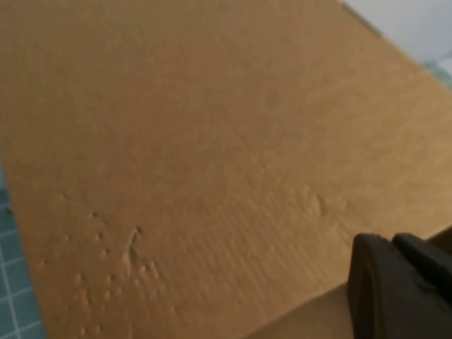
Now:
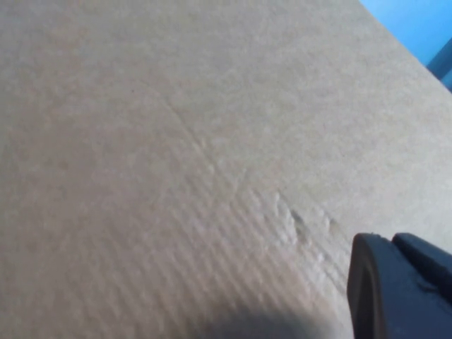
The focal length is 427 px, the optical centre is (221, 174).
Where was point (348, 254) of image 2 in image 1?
[358, 224]
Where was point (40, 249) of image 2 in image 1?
[163, 213]
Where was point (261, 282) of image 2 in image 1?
[292, 237]
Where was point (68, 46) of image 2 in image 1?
[175, 103]
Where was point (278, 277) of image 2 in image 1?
[304, 235]
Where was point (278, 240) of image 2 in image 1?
[305, 213]
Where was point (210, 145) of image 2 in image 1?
[262, 156]
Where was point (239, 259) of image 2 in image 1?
[277, 223]
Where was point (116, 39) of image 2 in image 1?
[203, 95]
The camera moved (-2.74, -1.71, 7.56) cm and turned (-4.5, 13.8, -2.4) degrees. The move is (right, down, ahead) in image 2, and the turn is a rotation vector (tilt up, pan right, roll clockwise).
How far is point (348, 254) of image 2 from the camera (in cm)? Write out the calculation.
Match in image 1: (358, 224)
Lens distortion: small
Corrected for the turn = (358, 224) rotated by (4.5, -13.8, 2.4) degrees = (249, 192)
Disparity in x = 249 - 348 = -99 px
Pixels from centre = 249 - 221 = 28 px
Depth = (focal length · move right - pixels from centre · move ahead) / disparity = (427 · (-2.74) - 28 · 7.56) / (-99) = (-1169.98 - 211.68) / (-99) = -1381.66 / (-99) = 14.0 cm
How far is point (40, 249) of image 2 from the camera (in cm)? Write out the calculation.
Match in image 1: (163, 213)
Lens distortion: small
Corrected for the turn = (163, 213) rotated by (4.5, -13.8, 2.4) degrees = (52, 176)
Disparity in y = 176 - 249 = -73 px
Pixels from centre = 176 - 174 = 2 px
Depth = (focal length · move down - pixels from centre · move ahead) / disparity = (427 · (-1.71) - 2 · 7.56) / (-73) = (-730.17 - 15.12) / (-73) = -745.29 / (-73) = 10.2 cm
